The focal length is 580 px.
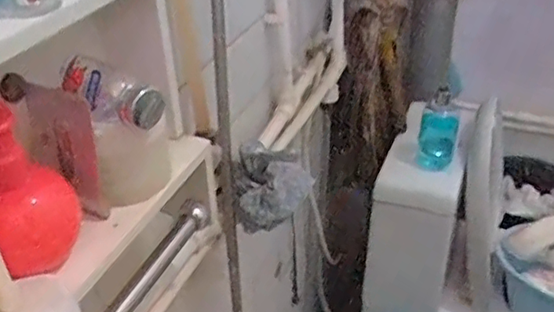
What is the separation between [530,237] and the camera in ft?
4.252

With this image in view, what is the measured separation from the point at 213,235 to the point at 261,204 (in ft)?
0.285

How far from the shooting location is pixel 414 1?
1657mm

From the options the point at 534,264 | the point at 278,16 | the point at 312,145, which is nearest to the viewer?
the point at 278,16

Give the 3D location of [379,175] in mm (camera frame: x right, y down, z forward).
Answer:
(207, 41, 1177)

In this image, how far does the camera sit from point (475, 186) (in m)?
1.273

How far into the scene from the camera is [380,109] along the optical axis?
1.189m

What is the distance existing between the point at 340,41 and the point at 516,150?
1.060 meters

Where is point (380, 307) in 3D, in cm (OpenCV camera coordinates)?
(23.2, 33.9, 130.0)

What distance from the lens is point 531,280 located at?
1.234 m

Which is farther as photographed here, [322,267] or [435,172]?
[322,267]

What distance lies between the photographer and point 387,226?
1.206 m

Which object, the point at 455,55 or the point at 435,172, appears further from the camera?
the point at 455,55

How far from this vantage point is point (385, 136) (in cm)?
120.6

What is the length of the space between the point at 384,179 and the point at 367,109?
14.6 centimetres

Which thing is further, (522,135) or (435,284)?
(522,135)

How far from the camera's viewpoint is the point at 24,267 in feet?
1.211

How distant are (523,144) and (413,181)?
84.9 centimetres

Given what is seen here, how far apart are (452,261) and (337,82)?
1.439 ft

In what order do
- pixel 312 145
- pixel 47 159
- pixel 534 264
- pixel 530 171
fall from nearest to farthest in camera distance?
pixel 47 159 < pixel 312 145 < pixel 534 264 < pixel 530 171

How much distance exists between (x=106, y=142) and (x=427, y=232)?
0.881m

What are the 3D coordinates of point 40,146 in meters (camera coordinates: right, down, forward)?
(-0.173, -0.007, 0.425)

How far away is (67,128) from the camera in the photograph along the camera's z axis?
16.10 inches
